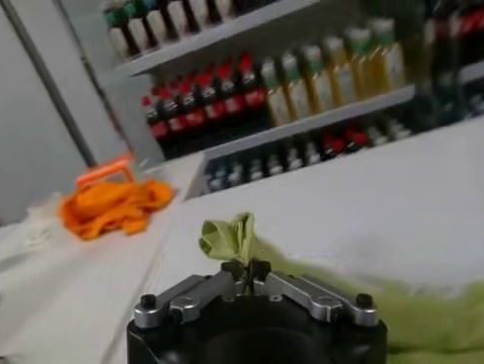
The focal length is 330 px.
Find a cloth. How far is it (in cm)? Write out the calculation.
Position in the image: (110, 206)
Edges: (60, 215), (171, 200)
Size in the image = sqrt((171 - 60)^2 + (215 - 200)^2) = 112 px
True size ≈ 23.7 cm
Depth = focal length * true size / size in the image = 330 * 23.7 / 112 = 69.8 cm
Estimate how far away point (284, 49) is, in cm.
127.0
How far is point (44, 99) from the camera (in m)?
1.73
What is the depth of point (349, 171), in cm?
53.6
